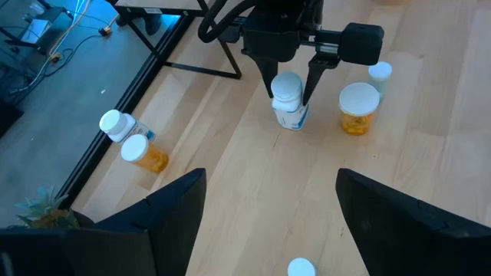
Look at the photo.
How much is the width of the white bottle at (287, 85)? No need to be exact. 39 mm
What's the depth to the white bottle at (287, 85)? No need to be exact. 320 mm
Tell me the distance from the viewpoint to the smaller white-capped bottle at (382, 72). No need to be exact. 310 mm
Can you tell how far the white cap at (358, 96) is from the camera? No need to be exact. 301 mm
